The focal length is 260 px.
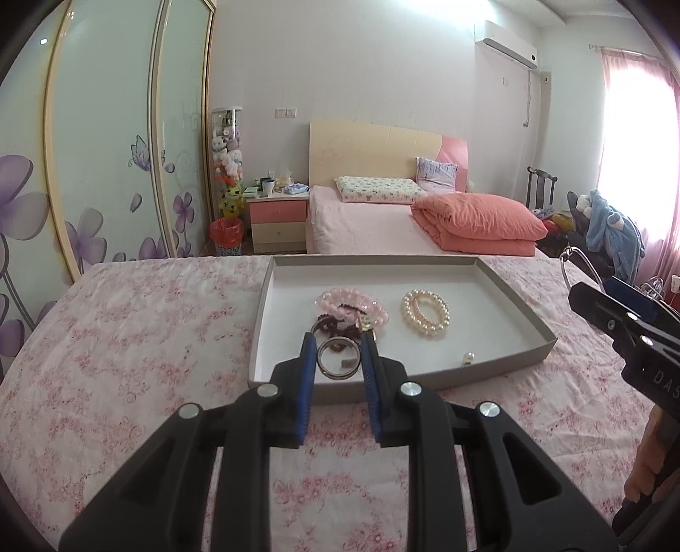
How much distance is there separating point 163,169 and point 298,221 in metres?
1.077

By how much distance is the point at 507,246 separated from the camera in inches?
46.73

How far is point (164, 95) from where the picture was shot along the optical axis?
99.3 centimetres

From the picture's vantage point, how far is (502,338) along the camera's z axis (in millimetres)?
273

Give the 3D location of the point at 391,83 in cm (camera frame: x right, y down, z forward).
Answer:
(45.7, -168.4, 178.2)

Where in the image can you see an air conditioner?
(508,45)

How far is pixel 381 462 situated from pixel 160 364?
23.1 cm

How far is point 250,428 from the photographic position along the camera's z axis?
6.1 centimetres

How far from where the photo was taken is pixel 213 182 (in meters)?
2.024

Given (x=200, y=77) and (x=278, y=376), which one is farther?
(x=200, y=77)

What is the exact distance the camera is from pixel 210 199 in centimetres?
202.8

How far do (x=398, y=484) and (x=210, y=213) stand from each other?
2373 mm

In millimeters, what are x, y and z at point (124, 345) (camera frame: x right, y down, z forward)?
(-255, 80, 225)

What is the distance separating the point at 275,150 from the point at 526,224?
76.17 inches

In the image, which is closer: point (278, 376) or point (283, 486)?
point (278, 376)

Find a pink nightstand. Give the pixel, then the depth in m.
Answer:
[279,225], 1.954 m

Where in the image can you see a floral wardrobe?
(106, 149)

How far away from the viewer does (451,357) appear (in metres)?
0.250

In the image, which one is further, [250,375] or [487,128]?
[487,128]

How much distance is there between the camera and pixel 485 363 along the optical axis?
20.1 centimetres
